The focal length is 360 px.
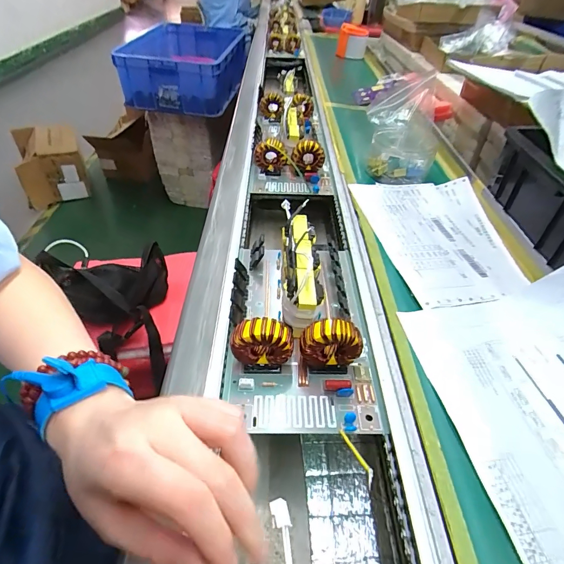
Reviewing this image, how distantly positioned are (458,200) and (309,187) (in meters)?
0.22

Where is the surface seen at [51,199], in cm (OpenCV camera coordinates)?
(-120.7, -43.3, 186.3)

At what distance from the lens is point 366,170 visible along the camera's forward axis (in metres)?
0.58

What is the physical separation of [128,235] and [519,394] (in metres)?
2.22

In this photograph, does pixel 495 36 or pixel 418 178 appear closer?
pixel 418 178

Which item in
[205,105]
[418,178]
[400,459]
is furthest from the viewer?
[205,105]

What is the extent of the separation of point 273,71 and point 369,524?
1.43 meters

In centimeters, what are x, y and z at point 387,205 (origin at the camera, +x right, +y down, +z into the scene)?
(14.6, -10.6, 49.6)

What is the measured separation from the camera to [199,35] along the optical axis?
1787mm

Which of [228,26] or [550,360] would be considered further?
[228,26]

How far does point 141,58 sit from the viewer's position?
131.7 centimetres

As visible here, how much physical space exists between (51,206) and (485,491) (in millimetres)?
2218

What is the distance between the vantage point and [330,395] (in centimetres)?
30.3

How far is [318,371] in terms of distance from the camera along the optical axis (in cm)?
31.3

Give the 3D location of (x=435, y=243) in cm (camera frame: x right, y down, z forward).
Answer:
(18.9, -4.7, 43.8)

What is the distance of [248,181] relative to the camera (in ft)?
1.83

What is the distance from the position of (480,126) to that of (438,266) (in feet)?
1.47

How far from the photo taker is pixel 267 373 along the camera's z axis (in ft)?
1.03

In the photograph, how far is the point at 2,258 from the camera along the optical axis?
0.27 m

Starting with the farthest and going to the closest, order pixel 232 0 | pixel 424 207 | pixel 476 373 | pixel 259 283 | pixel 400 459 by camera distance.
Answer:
pixel 232 0, pixel 424 207, pixel 259 283, pixel 476 373, pixel 400 459

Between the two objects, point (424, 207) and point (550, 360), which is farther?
point (424, 207)

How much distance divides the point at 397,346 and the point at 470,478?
0.369ft

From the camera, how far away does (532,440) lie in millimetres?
269
